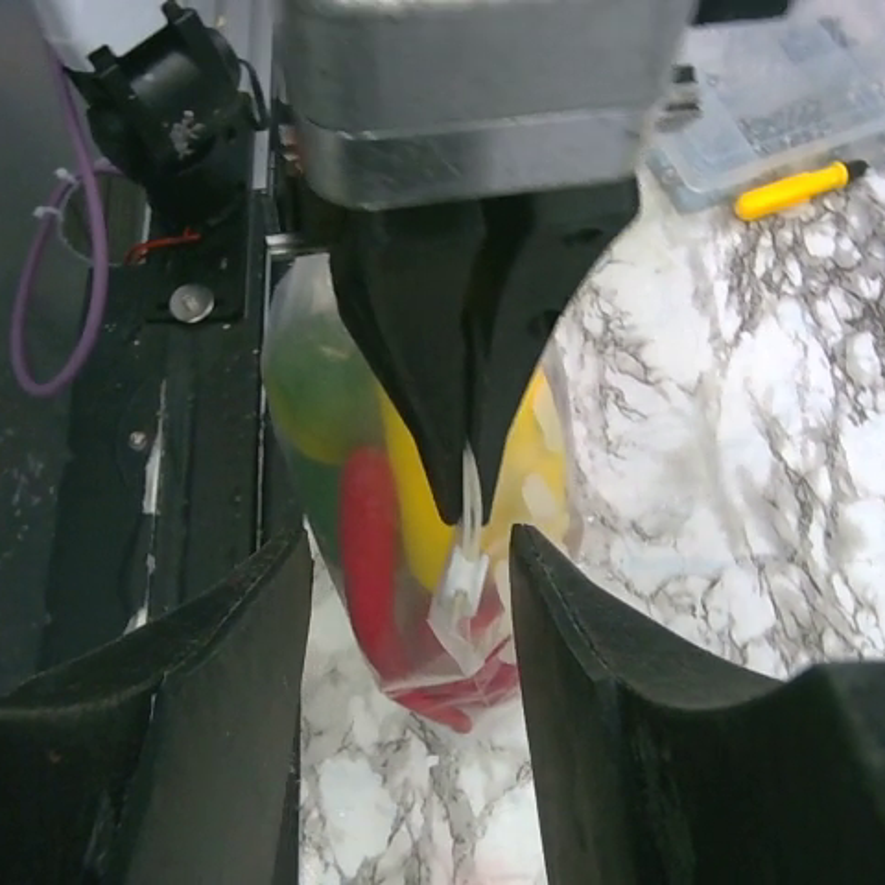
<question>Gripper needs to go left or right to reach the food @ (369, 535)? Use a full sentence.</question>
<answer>Horizontally, the food @ (369, 535) is offset from the gripper to the left.</answer>
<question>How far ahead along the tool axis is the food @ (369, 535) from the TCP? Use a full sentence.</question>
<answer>Along the gripper's pointing direction, the food @ (369, 535) lies ahead of the fingertips by 8.5cm.</answer>
